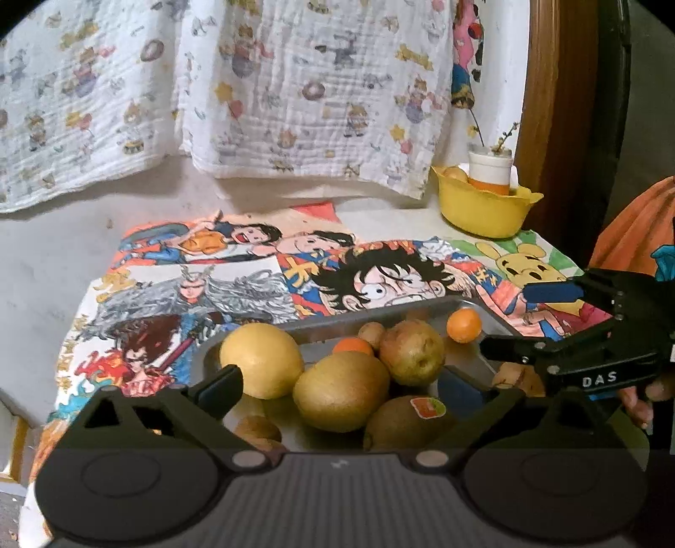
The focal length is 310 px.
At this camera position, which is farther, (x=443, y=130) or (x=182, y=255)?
(x=443, y=130)

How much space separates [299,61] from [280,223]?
0.896 ft

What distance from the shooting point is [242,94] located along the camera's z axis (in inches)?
14.11

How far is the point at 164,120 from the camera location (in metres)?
0.36

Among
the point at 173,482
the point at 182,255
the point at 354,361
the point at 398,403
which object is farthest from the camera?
the point at 182,255

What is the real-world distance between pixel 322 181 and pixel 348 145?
0.08 metres

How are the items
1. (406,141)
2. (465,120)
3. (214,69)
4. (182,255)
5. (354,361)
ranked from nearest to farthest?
1. (354,361)
2. (214,69)
3. (182,255)
4. (406,141)
5. (465,120)

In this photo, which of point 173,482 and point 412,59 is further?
point 412,59

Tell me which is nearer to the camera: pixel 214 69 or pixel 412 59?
pixel 214 69

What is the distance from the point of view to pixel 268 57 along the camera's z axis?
0.35 meters

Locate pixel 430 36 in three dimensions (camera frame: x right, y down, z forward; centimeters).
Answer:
(15.7, -44.3, 39.1)

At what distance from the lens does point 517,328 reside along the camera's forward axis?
299 mm

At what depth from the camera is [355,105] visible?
450 mm

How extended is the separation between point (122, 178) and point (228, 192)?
18.8cm

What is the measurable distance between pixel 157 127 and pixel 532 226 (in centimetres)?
73.8

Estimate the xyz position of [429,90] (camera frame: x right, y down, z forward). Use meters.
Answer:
(0.155, -0.353, 0.450)

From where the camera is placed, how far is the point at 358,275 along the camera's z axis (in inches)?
15.03

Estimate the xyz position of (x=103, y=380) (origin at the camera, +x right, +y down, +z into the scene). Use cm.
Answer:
(-20.3, 7.6, 20.2)

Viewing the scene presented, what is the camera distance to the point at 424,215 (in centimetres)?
59.5

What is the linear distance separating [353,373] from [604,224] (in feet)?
2.54

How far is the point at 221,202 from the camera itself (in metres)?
0.48

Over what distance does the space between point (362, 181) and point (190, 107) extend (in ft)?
1.07

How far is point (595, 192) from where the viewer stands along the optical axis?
0.55 m
